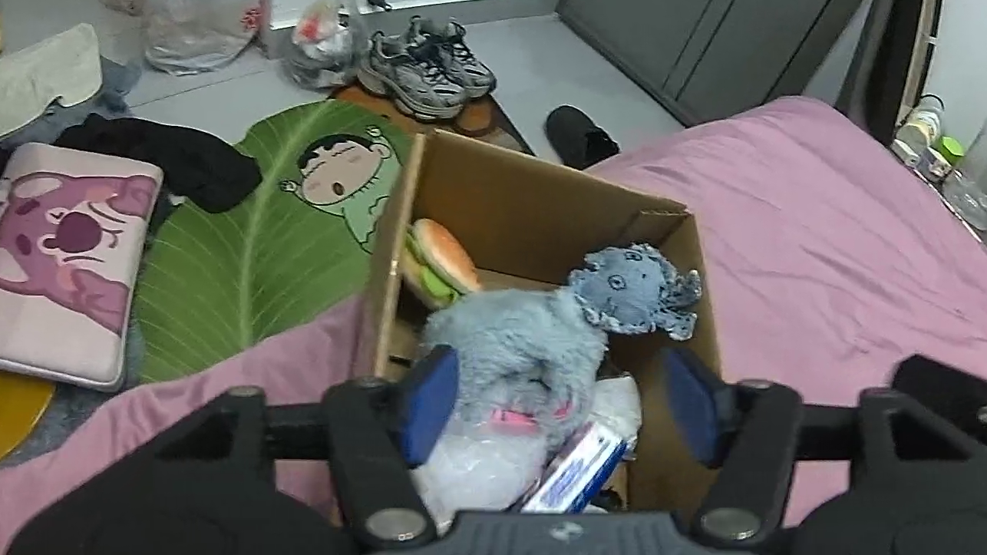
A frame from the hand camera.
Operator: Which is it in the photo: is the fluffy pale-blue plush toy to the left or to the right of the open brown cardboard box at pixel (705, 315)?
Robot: Left.
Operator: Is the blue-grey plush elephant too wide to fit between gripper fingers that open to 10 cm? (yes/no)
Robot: No.
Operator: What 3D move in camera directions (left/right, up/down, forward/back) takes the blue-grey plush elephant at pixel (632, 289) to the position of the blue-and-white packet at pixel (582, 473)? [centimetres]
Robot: 2.7 cm to the left, 7.0 cm down and 6.8 cm back.
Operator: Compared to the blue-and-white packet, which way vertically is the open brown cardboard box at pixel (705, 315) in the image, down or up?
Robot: Up.
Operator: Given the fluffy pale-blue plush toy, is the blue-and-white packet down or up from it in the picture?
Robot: Down.
